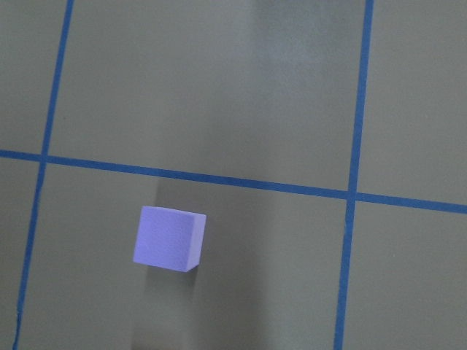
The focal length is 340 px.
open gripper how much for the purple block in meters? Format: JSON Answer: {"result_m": 0.077}
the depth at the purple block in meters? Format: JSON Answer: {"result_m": 0.362}
